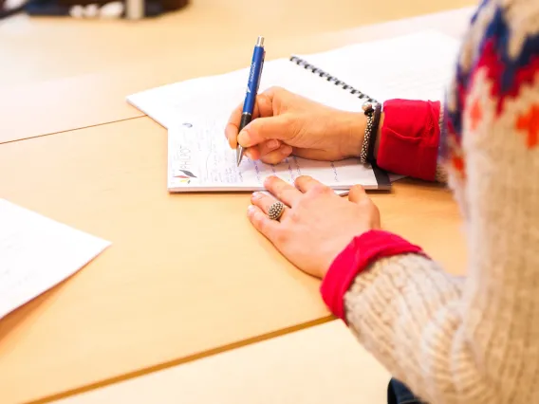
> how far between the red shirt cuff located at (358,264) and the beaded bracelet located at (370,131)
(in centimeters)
22.5 centimeters.
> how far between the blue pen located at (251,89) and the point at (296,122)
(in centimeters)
6.6 centimeters.
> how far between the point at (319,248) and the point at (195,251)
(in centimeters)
11.2 centimeters.
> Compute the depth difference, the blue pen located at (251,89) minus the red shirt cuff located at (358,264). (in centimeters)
21.1 centimeters.
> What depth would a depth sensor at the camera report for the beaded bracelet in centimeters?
100.9 centimeters.
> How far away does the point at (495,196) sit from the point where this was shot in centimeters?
68.4 centimeters.
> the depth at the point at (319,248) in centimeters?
87.3 centimeters.
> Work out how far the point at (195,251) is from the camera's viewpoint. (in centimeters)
88.6 centimeters.
